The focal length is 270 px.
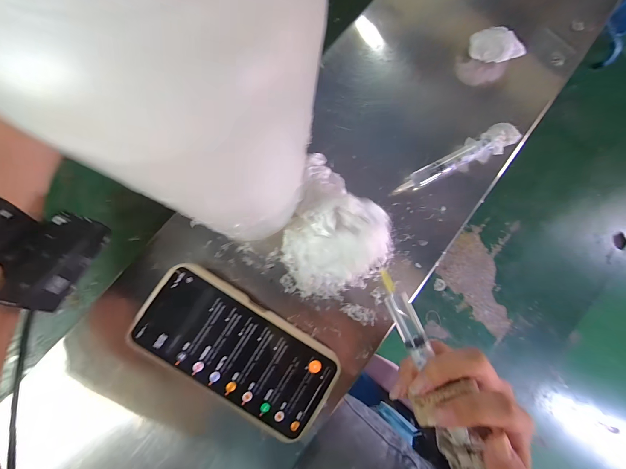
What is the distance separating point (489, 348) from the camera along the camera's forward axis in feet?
3.450

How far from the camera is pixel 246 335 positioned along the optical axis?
0.759ft

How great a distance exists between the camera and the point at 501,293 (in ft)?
3.553

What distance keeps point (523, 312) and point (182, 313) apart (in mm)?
1345

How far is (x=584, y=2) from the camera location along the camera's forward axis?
33.3 cm

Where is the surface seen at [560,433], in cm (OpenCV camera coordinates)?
(98.7, 79.2, 106.5)

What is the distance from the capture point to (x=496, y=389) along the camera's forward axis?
0.186 meters

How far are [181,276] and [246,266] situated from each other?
57mm

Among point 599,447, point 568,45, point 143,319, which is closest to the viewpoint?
point 143,319

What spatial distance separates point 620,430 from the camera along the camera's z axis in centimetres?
104.7

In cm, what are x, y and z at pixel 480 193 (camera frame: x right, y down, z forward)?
(18.3, -4.4, 29.3)

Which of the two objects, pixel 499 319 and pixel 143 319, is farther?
pixel 499 319

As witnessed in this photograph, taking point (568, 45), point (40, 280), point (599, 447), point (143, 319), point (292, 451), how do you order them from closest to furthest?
point (40, 280), point (143, 319), point (292, 451), point (568, 45), point (599, 447)

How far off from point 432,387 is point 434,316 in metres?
0.958

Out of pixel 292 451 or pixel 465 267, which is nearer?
pixel 292 451

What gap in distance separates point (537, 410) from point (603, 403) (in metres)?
1.057

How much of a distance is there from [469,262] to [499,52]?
951 mm

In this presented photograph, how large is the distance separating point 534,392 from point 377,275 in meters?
1.275

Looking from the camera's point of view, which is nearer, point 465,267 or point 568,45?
point 568,45

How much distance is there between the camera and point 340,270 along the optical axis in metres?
0.232

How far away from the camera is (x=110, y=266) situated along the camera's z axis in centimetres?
27.9

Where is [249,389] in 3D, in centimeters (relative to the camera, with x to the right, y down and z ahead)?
(-5.3, 13.2, 22.8)

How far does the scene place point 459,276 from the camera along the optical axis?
3.496 ft
